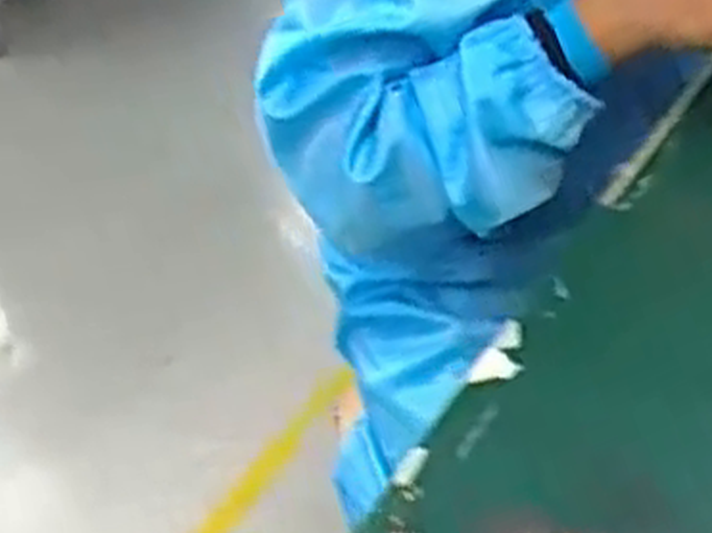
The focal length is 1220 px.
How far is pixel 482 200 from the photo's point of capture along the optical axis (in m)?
0.681

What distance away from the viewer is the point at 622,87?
695 millimetres

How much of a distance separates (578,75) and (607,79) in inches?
0.73

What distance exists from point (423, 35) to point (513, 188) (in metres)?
0.099

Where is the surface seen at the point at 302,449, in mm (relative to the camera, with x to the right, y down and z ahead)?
(-69, 237, 1594)

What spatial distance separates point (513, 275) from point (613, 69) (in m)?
0.171

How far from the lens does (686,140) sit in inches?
26.01

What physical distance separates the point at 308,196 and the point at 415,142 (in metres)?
0.072

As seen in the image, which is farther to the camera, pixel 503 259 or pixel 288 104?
pixel 503 259

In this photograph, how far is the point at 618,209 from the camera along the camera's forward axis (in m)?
0.594

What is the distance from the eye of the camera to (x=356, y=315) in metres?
0.852

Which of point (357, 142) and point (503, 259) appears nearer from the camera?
point (357, 142)

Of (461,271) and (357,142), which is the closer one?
(357,142)

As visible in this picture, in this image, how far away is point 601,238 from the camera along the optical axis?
0.585m

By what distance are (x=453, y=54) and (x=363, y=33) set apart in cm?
5.1

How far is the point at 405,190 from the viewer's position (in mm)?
694

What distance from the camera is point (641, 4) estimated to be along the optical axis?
0.673m

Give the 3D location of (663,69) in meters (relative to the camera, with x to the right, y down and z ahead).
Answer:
(0.177, -0.114, 0.695)

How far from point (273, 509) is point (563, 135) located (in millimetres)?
964

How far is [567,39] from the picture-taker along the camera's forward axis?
2.207ft

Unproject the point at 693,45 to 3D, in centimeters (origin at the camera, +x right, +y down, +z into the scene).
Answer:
(19.3, -12.7, 68.7)
